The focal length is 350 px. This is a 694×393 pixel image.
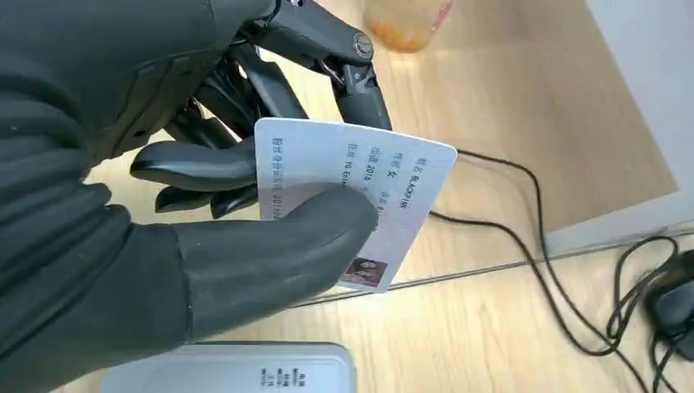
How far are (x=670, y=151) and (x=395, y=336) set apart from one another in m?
0.324

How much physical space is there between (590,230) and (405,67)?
183 mm

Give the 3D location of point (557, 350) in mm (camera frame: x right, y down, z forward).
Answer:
(143, 106, 242)

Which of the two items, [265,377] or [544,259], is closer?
[265,377]

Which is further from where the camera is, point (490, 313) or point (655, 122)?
point (655, 122)

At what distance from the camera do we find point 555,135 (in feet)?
1.001

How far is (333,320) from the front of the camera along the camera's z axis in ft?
0.705

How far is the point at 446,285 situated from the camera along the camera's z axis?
0.782 feet

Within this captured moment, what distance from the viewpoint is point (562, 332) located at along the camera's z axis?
247mm

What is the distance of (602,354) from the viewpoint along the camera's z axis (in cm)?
24.6

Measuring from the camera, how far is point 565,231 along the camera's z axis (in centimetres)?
25.0

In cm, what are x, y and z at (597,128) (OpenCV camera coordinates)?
(22.6, -6.4, 32.2)

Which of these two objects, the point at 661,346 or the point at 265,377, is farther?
the point at 661,346

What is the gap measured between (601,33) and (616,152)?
14.5cm

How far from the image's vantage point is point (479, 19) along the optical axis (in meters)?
0.330

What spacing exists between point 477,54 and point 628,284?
0.226 m

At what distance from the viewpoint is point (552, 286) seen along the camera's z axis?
0.255 meters

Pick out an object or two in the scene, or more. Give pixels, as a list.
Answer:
- card (401, 196)
